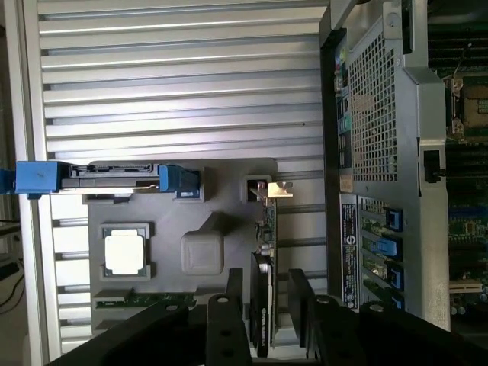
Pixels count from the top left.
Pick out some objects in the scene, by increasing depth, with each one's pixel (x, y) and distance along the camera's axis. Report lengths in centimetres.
metal computer case: [384, 108], 21.9 cm
green RAM module: [134, 300], 32.7 cm

